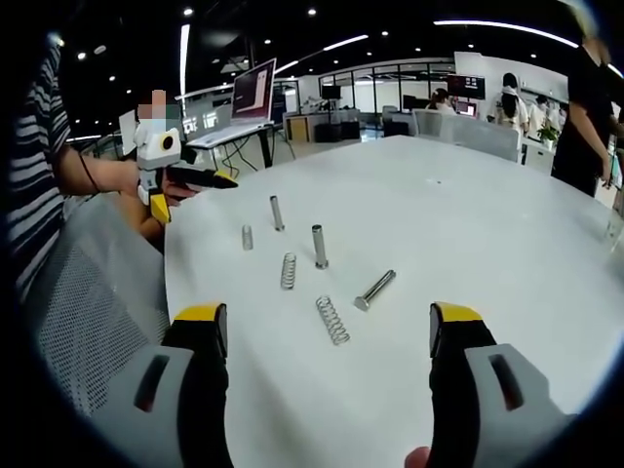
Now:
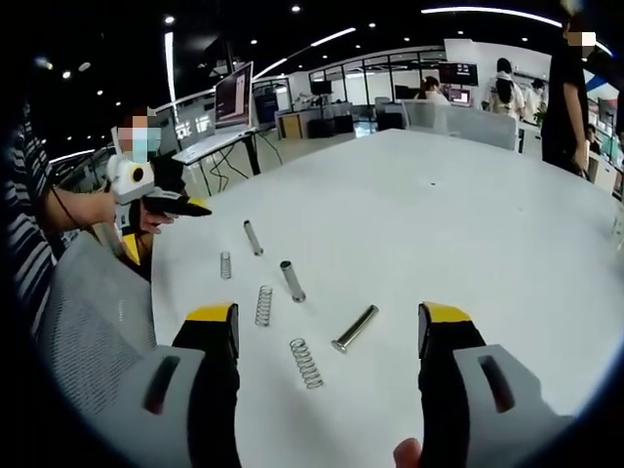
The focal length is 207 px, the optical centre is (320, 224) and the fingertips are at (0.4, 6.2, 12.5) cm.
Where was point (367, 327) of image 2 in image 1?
[387, 288]
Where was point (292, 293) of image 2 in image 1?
[316, 260]
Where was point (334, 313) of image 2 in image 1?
[356, 277]
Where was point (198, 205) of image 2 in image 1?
[225, 177]
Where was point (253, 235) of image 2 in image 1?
[278, 210]
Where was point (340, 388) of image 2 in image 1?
[363, 344]
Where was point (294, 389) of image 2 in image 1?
[321, 344]
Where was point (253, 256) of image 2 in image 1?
[275, 232]
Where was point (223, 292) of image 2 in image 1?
[244, 262]
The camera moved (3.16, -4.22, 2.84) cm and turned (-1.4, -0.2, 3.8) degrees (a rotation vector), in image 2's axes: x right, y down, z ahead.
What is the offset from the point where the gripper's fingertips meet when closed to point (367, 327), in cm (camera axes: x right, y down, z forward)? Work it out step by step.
In image 1: (387, 288)
Lens distortion: too large to triangulate
Depth by eye ≈ 18.7 cm
Right of the camera ≈ 4.8 cm
Down from the camera ≈ 10.5 cm
Offset = (right, down, depth) − fingertips = (4.8, 10.5, 18.7) − (0.4, 6.2, 12.5) = (4.4, 4.3, 6.2) cm
Would the fingertips close on that exact spot? no
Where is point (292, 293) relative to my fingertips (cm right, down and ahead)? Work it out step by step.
In image 1: (316, 260)
Lens distortion: too large to triangulate
Depth by eye ≈ 22.5 cm
Right of the camera ≈ -3.3 cm
Down from the camera ≈ 7.9 cm
Offset = (right, down, depth) − fingertips = (-3.3, 7.9, 22.5) − (0.4, 6.2, 12.5) = (-3.7, 1.7, 10.0) cm
Would the fingertips close on that exact spot? no
